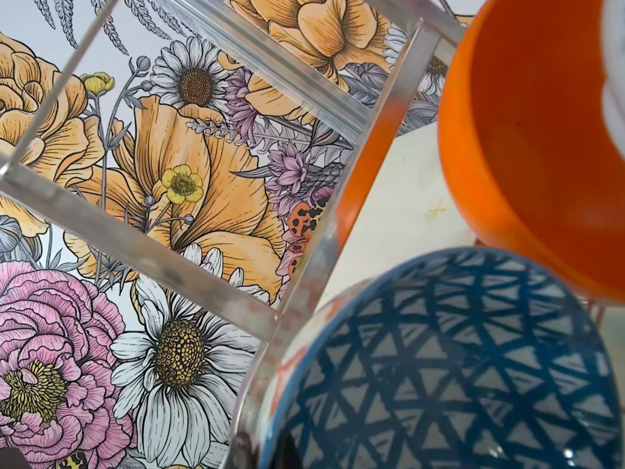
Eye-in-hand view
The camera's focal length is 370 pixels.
(1) What's the range from the camera to point [225, 193]? (Unit: cm) Digits only.
Solution: 57.6
(2) Check whether point [503, 427] lies at a greater depth than point [320, 94]. (yes/no)
Solution: No.
(3) Estimate depth: point [495, 466]. (Unit: cm) Digits only.
Solution: 13.3
(4) Measure how far point [495, 466] and point [213, 11] are from each other. (Unit: cm) Digits only.
Solution: 59.0
(5) What is the distance between the camera and point [88, 434]? (Unit: cm) Digits only.
Solution: 52.6
(6) Distance of point [213, 11] from the lens? (Unit: cm) Digits only.
Solution: 53.1
(7) depth from camera for point [42, 227]
(Unit: cm) Digits only.
Solution: 49.5
